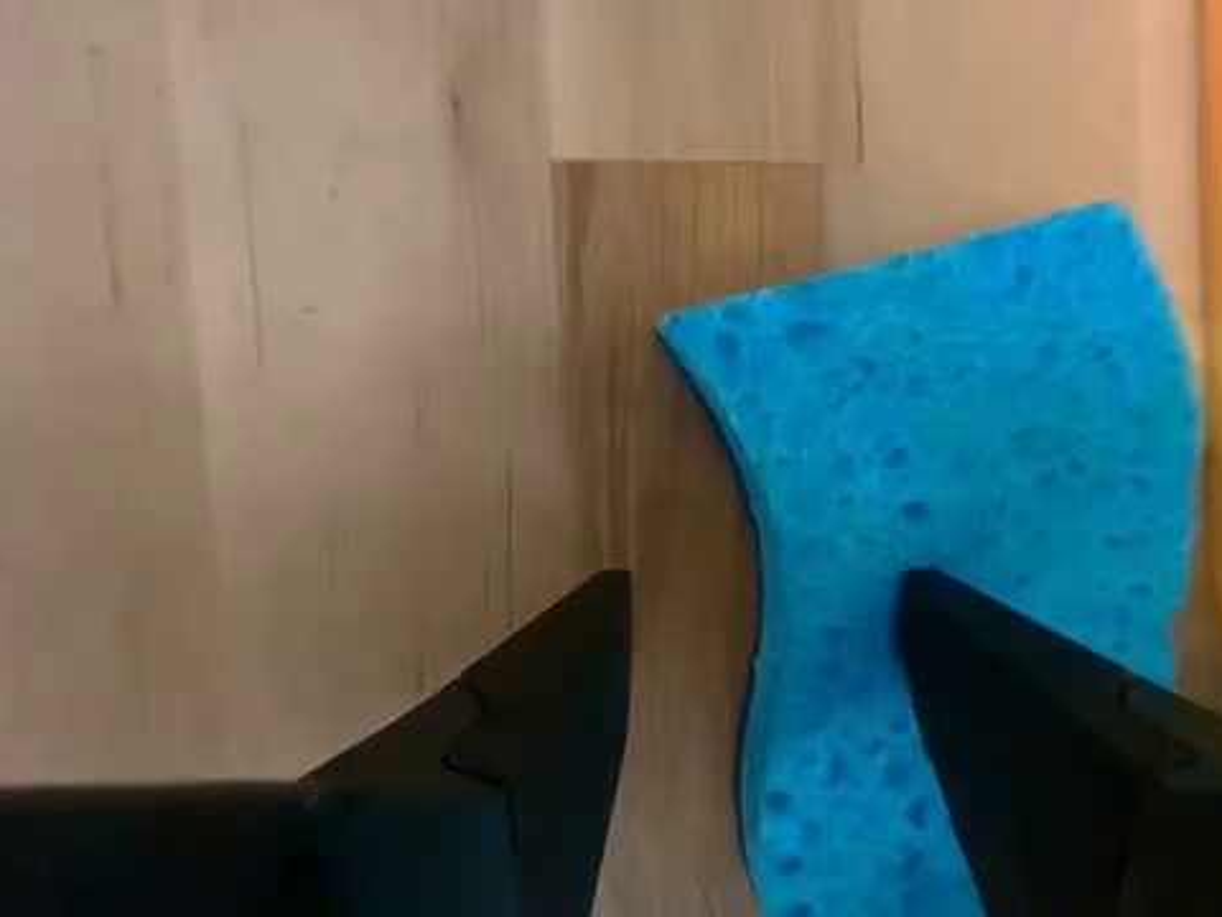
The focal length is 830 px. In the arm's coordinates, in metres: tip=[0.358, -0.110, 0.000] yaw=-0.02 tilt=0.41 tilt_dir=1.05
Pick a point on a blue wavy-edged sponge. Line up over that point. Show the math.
Blue wavy-edged sponge: pixel (966, 510)
Where the gripper would land: (780, 603)
Offset right in the image ≈ 0.022 m
Offset up in the image ≈ 0.012 m
Image right, in the arm's axes = (cos(yaw), sin(yaw)) = (cos(-0.02), sin(-0.02)) = (1.000, -0.020)
Image up, in the arm's axes = (-sin(yaw), cos(yaw)) = (0.020, 1.000)
Move = offset right × image right + offset up × image up = 0.022 × (1.000, -0.020) + 0.012 × (0.020, 1.000) = (0.022, 0.012) m
Target = tip + move = (0.358, -0.110) + (0.022, 0.012) = (0.380, -0.098) m
Distance to move = √(0.022² + 0.012²) = 0.025 m
Lined up before moving (within 0.02 m)? 0.025 ≥ 0.02, so no
